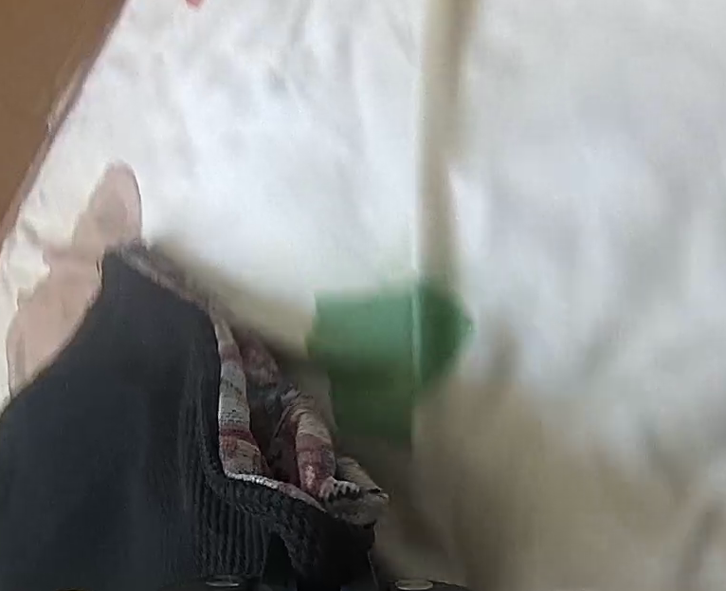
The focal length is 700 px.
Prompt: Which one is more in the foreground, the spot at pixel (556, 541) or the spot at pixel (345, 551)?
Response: The spot at pixel (345, 551)

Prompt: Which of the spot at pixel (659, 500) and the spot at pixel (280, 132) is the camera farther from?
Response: The spot at pixel (280, 132)

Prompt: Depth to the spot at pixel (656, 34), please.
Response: 16.3cm

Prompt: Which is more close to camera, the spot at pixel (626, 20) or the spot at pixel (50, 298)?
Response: The spot at pixel (626, 20)

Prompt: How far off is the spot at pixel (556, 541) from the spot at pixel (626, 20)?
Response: 13.4cm

